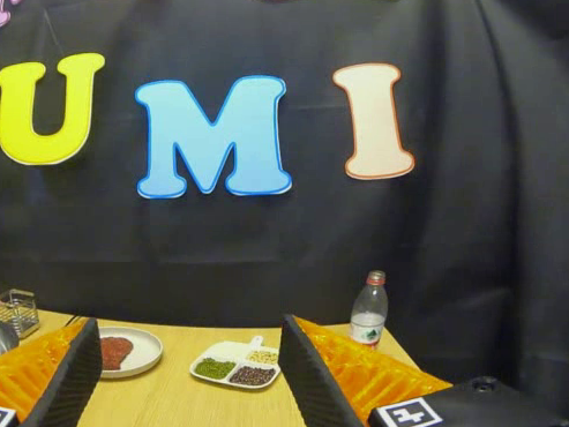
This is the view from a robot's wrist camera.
| distance camera to the point at (438,211) (millimetres) | 874 |
| distance the point at (233,346) to the point at (418,354) (millimetres) | 526 |
| Euclidean the point at (438,211)–the point at (388,337) (millimetres) | 354 |
| camera depth of the point at (302,275) (millimetres) | 871 |
| spatial distance the point at (507,162) to the point at (302,275) (millimetres) | 618 |
| the point at (114,181) depth value (millimetres) | 821 |
| depth reading for the point at (233,346) (millimetres) | 709 |
| viewer distance to the point at (388,337) (millimetres) | 761 |
